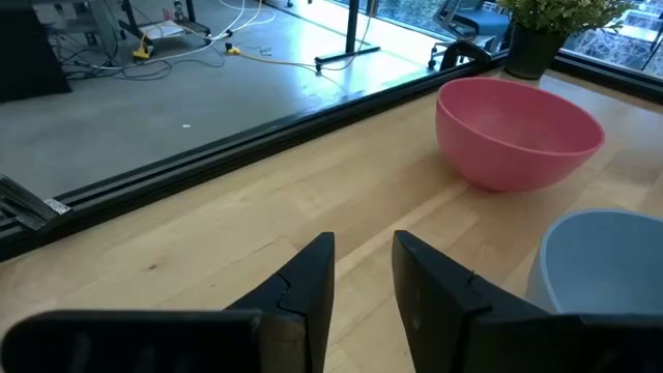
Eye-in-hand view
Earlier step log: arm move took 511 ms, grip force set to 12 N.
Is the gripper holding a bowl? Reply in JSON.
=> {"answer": "no"}
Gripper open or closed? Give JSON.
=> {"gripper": "open"}
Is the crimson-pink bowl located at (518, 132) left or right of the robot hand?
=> Right.
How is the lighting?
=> The scene is brightly lit, with daylight coming through the windows.
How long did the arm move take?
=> 511 ms
